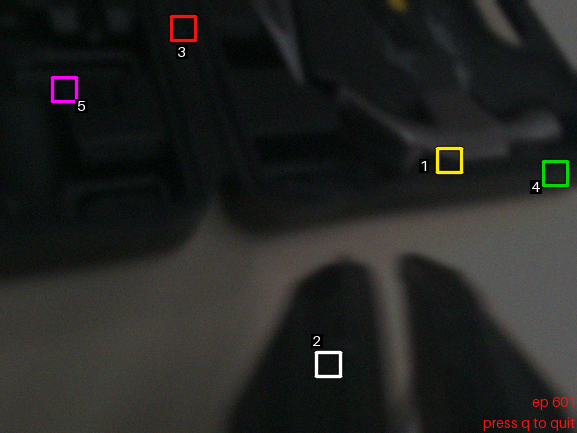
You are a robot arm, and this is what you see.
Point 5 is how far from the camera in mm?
188
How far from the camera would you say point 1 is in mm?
214
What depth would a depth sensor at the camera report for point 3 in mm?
211
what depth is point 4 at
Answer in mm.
227
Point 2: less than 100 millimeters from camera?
Yep
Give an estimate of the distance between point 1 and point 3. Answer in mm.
114
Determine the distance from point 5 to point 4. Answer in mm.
193
